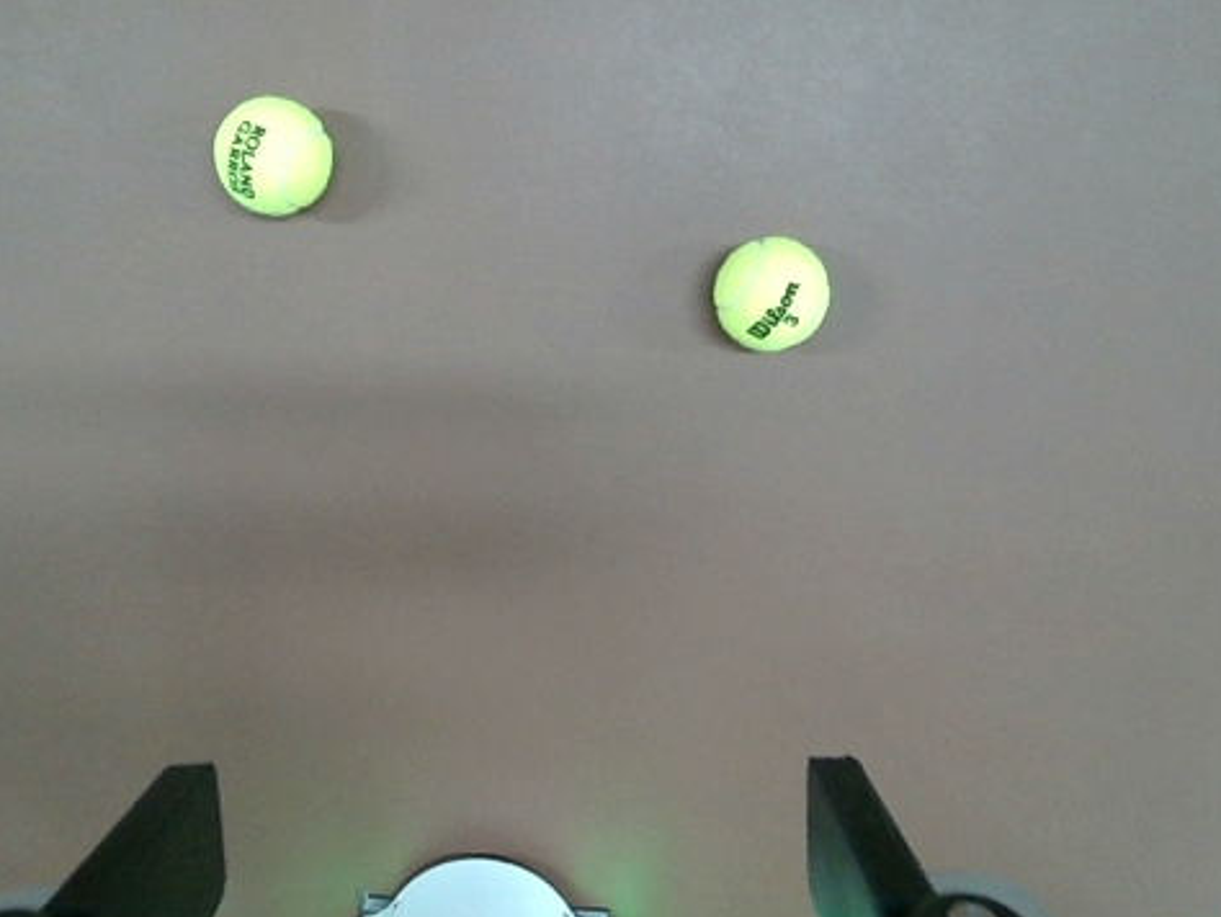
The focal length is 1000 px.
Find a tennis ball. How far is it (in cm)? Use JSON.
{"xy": [274, 150], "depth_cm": 56.7}
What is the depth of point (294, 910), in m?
0.743
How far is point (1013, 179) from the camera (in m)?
0.624
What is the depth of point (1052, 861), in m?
0.723
